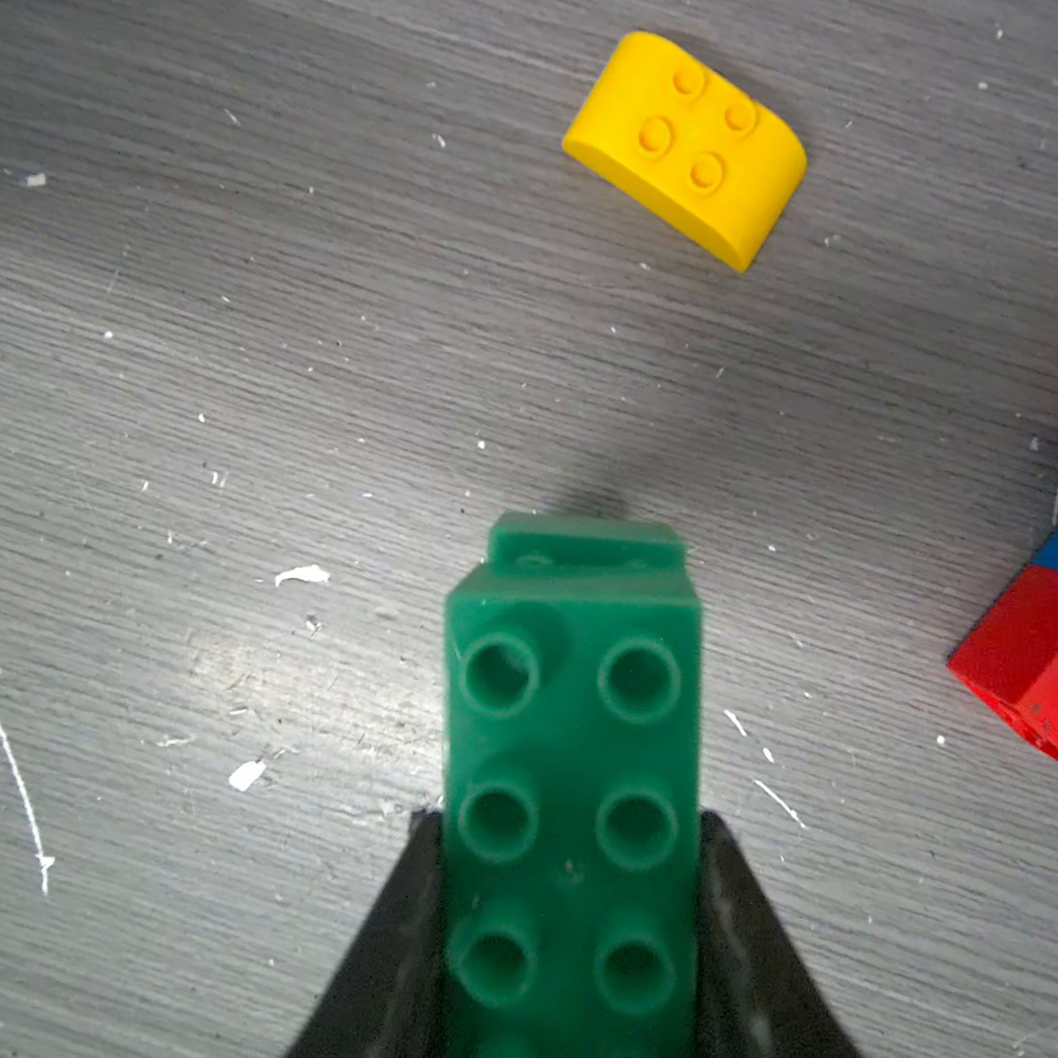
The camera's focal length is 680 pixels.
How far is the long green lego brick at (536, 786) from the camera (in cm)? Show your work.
Actual span ≈ 3.0 cm
Opposite edges: (446, 785), (696, 788)
Span in pixels = √((696 − 446)² + (788 − 785)²) = 250 px
Distance from the camera = focal length × actual span ÷ span in pixels = 680 × 3.0 ÷ 250 = 8.2 cm
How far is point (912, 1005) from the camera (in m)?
0.203
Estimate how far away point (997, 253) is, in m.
0.193
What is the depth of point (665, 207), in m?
0.184
